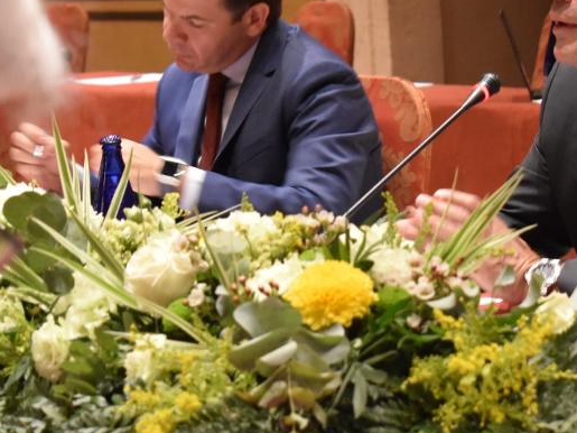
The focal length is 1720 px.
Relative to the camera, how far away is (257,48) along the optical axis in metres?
3.51

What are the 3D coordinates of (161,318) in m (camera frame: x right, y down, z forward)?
(-0.13, 0.10, 1.74)

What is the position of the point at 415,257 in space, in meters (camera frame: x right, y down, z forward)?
(0.12, 0.04, 1.64)

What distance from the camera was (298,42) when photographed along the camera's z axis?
11.5 feet

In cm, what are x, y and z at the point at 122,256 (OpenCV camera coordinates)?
(-18, 4, 193)

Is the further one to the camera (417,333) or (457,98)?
(457,98)

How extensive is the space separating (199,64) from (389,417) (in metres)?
2.03

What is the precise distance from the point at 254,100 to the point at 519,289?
145 centimetres

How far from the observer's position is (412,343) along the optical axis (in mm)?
1590

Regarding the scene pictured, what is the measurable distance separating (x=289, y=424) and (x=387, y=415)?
0.29 feet

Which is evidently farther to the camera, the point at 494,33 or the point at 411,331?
the point at 494,33

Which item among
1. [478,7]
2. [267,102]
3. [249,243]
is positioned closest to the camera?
[249,243]

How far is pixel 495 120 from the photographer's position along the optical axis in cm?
464

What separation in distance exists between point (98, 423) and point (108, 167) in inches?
37.7

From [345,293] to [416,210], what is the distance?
1.47 ft

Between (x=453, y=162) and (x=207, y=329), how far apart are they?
293 centimetres

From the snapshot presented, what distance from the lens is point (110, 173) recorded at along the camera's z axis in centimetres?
259

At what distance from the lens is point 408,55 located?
293 inches

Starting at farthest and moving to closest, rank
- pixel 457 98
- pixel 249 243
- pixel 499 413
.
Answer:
pixel 457 98 → pixel 249 243 → pixel 499 413

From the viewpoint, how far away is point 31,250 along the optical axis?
1946 mm

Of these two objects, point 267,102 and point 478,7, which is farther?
point 478,7

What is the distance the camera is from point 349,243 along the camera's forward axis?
1.75 metres

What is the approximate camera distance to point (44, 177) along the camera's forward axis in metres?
3.03
